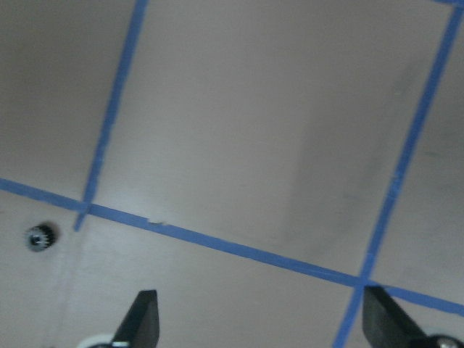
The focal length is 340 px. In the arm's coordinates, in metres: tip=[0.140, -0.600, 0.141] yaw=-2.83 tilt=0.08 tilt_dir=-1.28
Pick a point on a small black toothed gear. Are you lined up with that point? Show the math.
Small black toothed gear: pixel (40, 237)
Going straight down, the gripper lands at: (247, 231)
Gap right in the image ≈ -0.187 m
Gap up in the image ≈ -0.001 m
Image right, in the arm's axes = (cos(yaw), sin(yaw)) = (cos(-2.83), sin(-2.83)) = (-0.952, -0.307)
Image up, in the arm's axes = (-sin(yaw), cos(yaw)) = (0.307, -0.952)
Move = gap right × image right + gap up × image up = -0.187 × (-0.952, -0.307) + (-0.001) × (0.307, -0.952) = (0.178, 0.058) m
Goal = tip + move = (0.140, -0.600) + (0.178, 0.058) = (0.318, -0.542) m
Length of the move = √(0.178² + 0.058²) = 0.187 m
Lined up (within 0.02 m)? 0.187 ≥ 0.02, so no
